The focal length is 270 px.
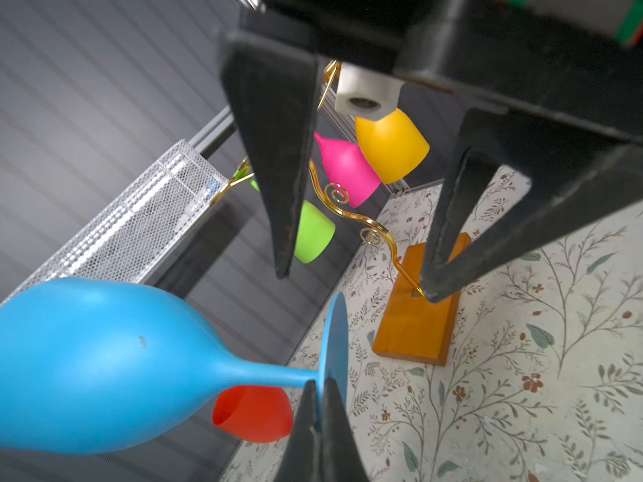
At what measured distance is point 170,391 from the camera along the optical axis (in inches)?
4.66

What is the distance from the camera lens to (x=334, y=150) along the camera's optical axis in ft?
1.441

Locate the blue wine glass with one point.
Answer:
(79, 362)

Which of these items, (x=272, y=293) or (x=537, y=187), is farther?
(x=272, y=293)

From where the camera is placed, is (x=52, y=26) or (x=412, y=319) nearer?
(x=412, y=319)

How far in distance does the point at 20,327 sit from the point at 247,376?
10.6cm

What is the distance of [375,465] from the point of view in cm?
33.8

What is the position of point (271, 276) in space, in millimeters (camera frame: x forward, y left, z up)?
(667, 125, -83)

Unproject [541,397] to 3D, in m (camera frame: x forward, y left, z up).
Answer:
(0.264, -0.214, -0.143)

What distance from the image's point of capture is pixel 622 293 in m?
0.271

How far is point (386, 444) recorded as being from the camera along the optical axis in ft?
1.131

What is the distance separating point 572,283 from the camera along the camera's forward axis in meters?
0.309

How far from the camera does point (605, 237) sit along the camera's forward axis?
315 mm

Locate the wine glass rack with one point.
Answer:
(418, 317)

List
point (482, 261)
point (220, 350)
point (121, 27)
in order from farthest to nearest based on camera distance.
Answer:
point (121, 27) > point (220, 350) > point (482, 261)

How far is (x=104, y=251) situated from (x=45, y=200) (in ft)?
0.449

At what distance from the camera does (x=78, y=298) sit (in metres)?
0.133

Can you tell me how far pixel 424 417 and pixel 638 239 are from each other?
0.975ft

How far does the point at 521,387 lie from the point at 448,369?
0.081m
